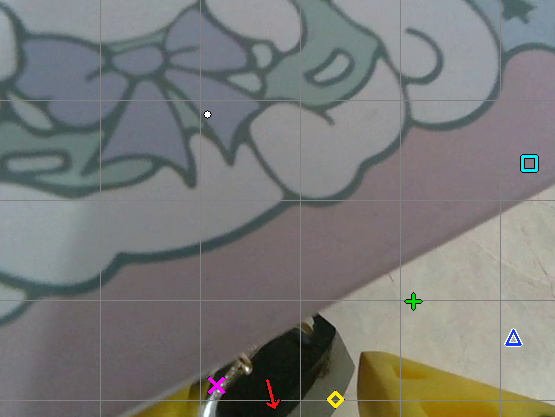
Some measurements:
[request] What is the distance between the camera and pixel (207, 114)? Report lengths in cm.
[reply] 4.1
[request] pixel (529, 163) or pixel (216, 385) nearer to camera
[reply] pixel (529, 163)
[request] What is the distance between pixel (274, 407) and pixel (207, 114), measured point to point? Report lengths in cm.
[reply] 6.5
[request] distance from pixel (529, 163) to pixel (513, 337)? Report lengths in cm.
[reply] 10.1
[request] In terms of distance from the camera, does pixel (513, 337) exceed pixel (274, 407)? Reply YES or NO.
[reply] YES
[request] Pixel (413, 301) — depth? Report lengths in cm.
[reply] 12.2
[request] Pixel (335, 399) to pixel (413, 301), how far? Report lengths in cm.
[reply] 3.8
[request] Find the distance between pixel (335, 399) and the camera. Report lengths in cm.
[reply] 10.0
